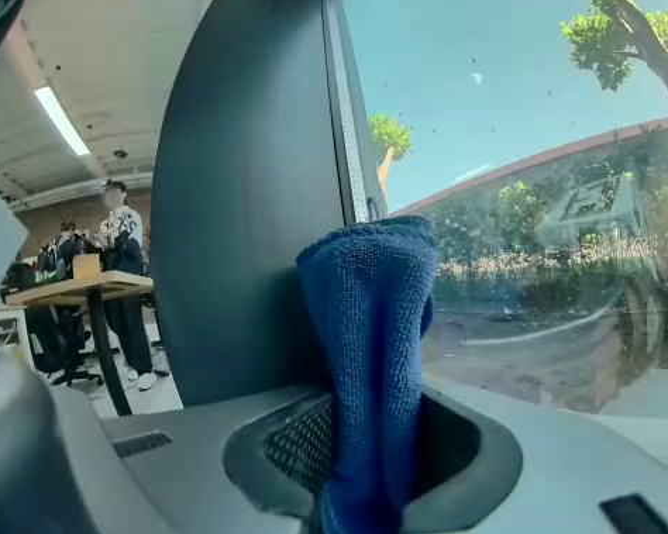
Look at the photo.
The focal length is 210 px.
Prompt: How far from the camera would you say the spot at (333, 221) is? Round it. Don't use digits.
Response: Thirteen centimetres.

Prompt: For this image, determine the depth of the spot at (385, 309). Round it. Don't use digits.
Response: Eight centimetres.

Prompt: More than 30 centimetres between the camera and the spot at (291, 306)? (Y/N)
Response: N.

Prompt: Work out how far the spot at (291, 306) is from the spot at (385, 309). Round it. Don't use digits.
Response: Seven centimetres.

Prompt: What's the camera depth reading for the spot at (245, 403)? Round it. Don't use digits.
Response: Seven centimetres.

Prompt: camera to the spot at (250, 375) distance pls
Round it. Don't use digits.
Response: Eleven centimetres.

